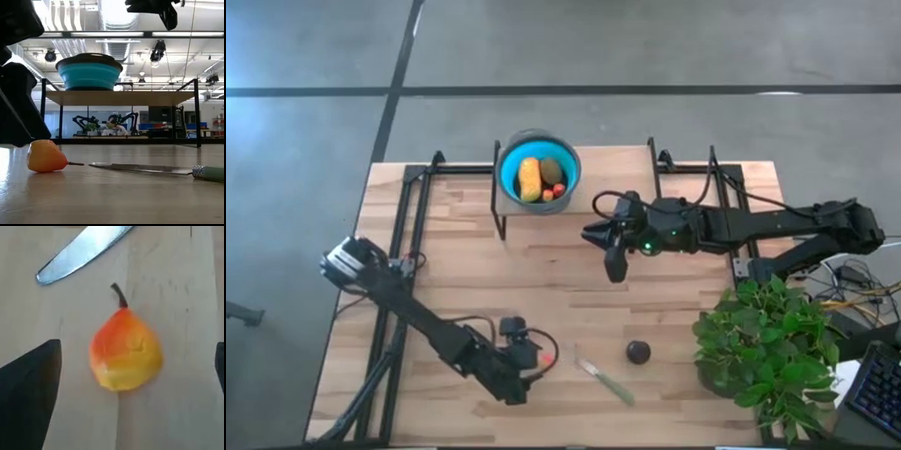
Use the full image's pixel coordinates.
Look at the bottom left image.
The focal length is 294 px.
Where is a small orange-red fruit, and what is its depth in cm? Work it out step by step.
Pixel: (125, 351)
Opposite edges: (90, 364), (144, 322)
Apparent size = sqrt((144 - 90)**2 + (364 - 322)**2) = 68 px
Real size ~ 2.8 cm
Depth = focal length * real size / apparent size = 294 * 2.8 / 68 = 12.1 cm
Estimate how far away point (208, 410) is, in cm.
12.7
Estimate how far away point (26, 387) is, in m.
0.075
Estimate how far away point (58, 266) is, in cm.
15.6
